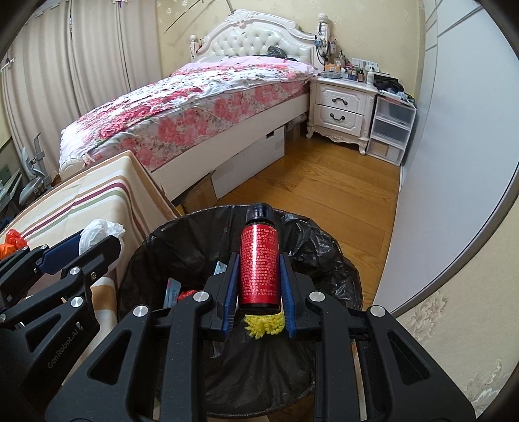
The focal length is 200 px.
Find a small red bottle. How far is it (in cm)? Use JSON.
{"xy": [260, 296], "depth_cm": 9.2}
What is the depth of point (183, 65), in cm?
230.1
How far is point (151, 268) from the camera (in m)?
0.239
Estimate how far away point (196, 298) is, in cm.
7.3
